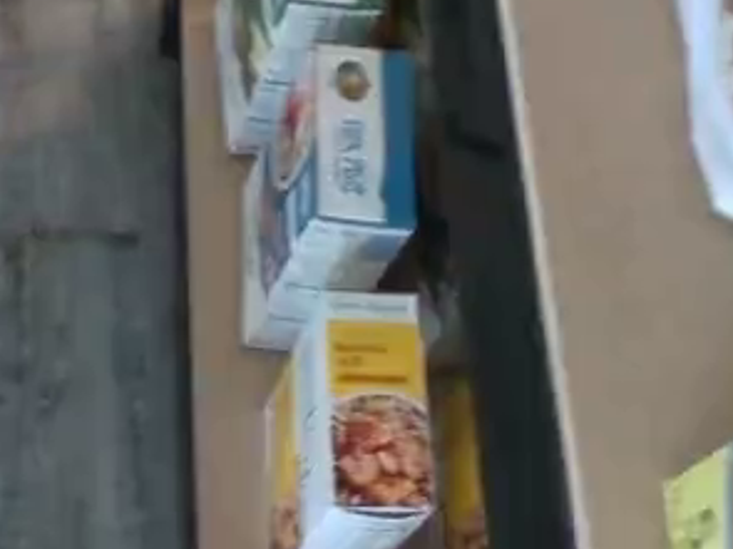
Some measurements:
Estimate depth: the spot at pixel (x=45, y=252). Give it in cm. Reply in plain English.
115.0 centimetres, roughly.
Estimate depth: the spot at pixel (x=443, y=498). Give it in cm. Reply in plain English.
101.8 centimetres, roughly.
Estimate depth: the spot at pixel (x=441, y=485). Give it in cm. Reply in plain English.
101.7 centimetres, roughly.
